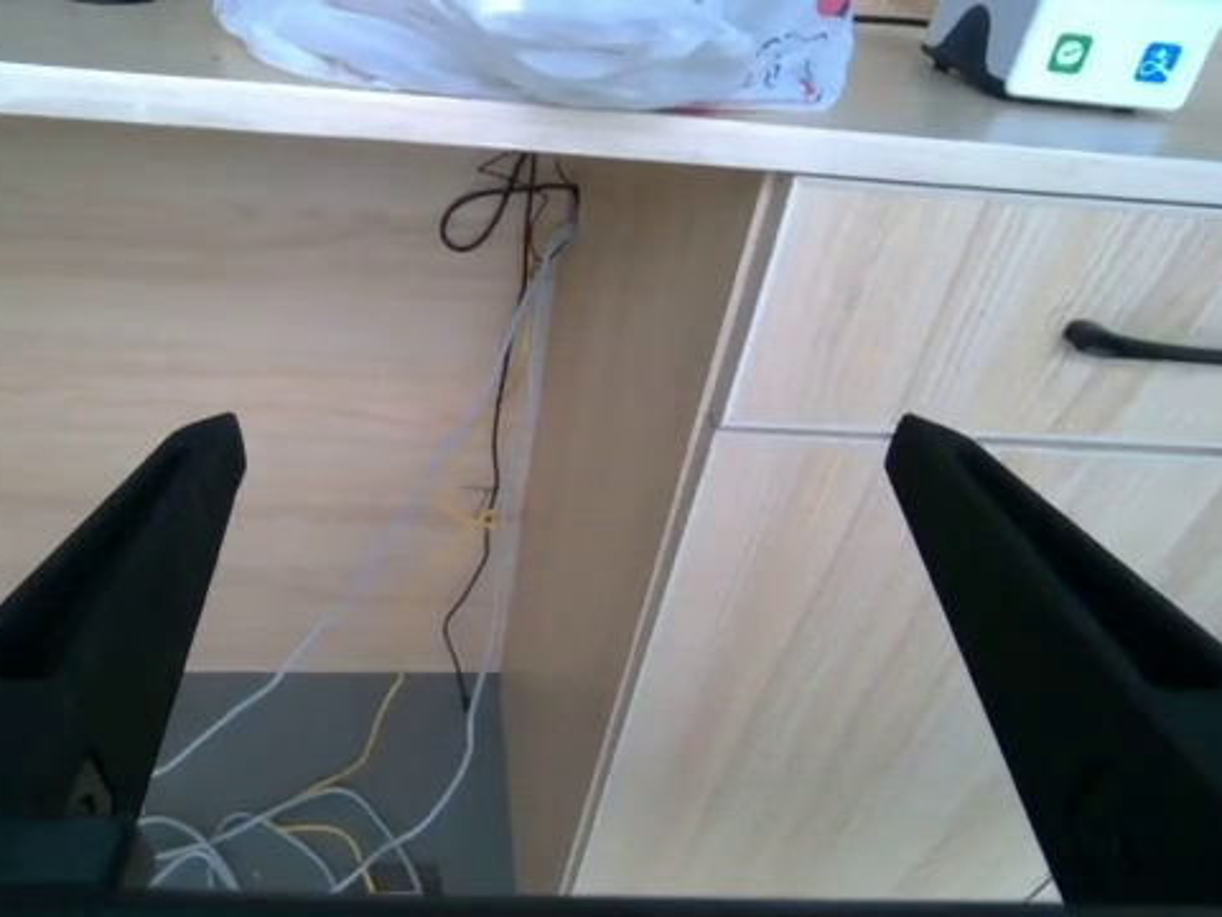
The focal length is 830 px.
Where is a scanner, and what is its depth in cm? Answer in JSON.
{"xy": [1101, 42], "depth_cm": 39.8}
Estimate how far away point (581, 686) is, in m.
0.687
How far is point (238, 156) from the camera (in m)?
0.774
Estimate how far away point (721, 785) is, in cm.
65.3
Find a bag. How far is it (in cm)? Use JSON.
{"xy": [563, 47], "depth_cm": 26.3}
